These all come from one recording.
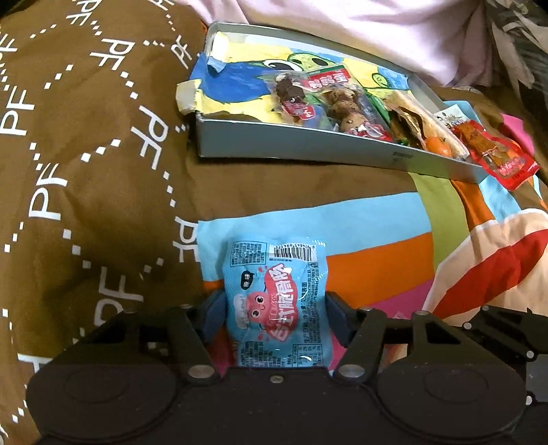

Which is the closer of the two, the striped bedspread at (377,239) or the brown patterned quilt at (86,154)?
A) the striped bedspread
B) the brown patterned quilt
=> B)
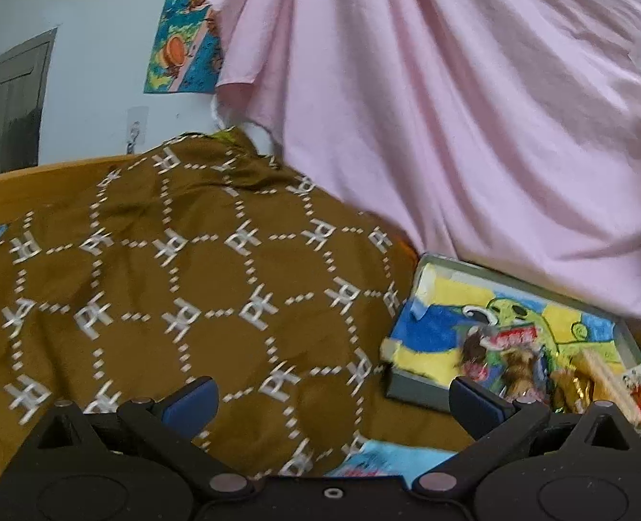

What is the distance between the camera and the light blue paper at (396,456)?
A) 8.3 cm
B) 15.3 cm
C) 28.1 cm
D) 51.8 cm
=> C)
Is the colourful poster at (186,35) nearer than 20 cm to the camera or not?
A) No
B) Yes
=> A)
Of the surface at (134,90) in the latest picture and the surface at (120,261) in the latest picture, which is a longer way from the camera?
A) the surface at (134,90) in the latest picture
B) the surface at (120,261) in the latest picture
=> A)
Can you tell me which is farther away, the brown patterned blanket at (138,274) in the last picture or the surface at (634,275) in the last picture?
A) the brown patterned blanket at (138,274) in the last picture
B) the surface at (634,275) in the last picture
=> B)
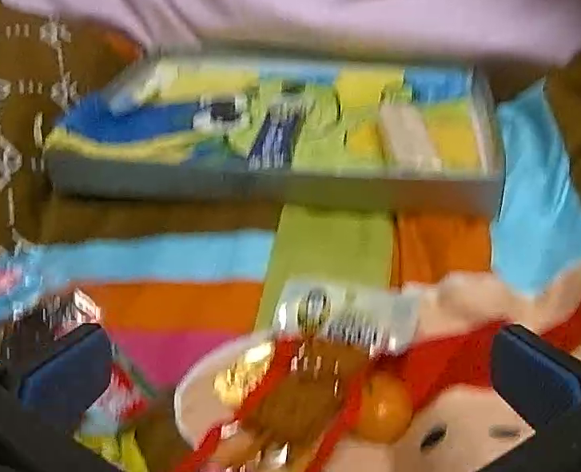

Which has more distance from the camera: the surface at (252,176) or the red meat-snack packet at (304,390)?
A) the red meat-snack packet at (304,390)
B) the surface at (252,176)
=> B)
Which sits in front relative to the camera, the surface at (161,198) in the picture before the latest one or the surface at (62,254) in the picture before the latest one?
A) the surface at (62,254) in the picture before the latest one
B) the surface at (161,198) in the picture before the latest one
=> A)
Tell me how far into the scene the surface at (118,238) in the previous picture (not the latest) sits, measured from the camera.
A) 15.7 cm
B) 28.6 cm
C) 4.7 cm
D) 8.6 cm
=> B)
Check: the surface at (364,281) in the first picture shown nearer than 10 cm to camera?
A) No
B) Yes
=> A)
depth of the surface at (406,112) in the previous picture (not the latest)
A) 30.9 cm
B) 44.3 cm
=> B)
